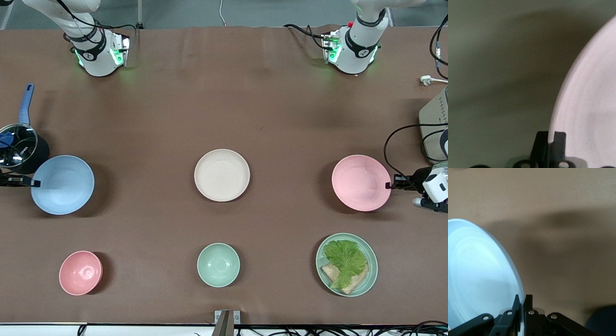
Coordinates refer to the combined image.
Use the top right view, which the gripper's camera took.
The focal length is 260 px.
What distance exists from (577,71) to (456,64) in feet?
0.36

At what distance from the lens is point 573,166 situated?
12.0cm

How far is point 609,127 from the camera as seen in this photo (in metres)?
0.17

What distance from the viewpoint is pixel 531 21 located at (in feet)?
0.72

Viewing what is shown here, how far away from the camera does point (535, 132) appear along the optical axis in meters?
0.25

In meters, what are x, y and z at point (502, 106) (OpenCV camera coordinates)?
(-0.026, 0.019, 0.236)

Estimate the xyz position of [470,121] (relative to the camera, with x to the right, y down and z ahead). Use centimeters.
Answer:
(-5.2, 3.1, 23.3)

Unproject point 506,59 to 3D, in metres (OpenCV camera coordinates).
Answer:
(-0.021, -0.022, 0.224)

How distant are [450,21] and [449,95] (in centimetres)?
6.1

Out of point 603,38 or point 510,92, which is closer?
point 603,38

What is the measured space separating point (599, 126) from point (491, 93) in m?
0.10

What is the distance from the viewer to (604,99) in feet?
0.54

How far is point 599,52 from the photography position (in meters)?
0.15

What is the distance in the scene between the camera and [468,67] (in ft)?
0.72

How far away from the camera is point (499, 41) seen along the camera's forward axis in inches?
8.60

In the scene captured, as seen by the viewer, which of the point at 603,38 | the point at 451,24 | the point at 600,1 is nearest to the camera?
the point at 603,38

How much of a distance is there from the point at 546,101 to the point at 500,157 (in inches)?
2.64

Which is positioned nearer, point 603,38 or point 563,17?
point 603,38

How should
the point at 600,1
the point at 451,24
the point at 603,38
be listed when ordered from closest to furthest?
the point at 603,38, the point at 451,24, the point at 600,1

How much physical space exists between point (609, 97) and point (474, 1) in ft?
0.42

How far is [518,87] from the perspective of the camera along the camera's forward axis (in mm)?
234

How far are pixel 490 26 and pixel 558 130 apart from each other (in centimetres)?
10.5

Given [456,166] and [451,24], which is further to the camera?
[456,166]
